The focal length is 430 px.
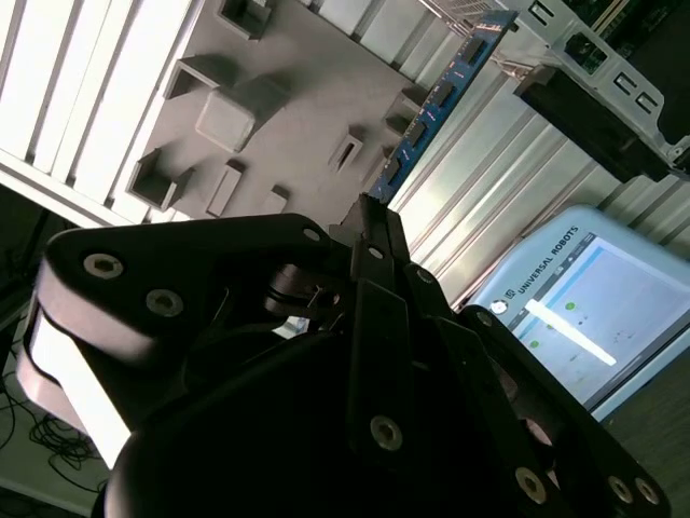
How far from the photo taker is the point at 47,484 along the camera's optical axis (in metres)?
1.754

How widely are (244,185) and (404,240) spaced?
0.939 feet

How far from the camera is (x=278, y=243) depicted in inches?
4.02

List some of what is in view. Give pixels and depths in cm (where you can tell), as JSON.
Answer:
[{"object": "ram", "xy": [431, 103]}, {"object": "tray", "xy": [292, 120], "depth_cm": 37.0}]

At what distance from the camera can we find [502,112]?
36.5 centimetres

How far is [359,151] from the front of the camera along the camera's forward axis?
1.250ft

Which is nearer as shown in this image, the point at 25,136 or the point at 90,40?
the point at 90,40

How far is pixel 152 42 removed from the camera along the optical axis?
34.9 centimetres

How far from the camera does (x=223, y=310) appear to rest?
98 mm

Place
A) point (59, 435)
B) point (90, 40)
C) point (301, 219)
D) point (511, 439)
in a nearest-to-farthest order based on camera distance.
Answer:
point (511, 439), point (301, 219), point (90, 40), point (59, 435)

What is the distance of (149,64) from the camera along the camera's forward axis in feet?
1.172

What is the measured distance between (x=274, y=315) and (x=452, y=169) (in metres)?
0.320

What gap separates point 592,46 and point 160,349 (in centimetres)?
21.6

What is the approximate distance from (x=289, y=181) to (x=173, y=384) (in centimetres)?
33.8

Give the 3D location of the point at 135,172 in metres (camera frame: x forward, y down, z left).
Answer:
(0.361, -0.072, 0.177)

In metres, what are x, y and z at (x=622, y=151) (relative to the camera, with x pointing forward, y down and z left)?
(0.232, -0.057, -0.153)

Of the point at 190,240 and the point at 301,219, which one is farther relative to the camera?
the point at 301,219

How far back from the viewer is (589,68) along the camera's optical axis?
0.194m
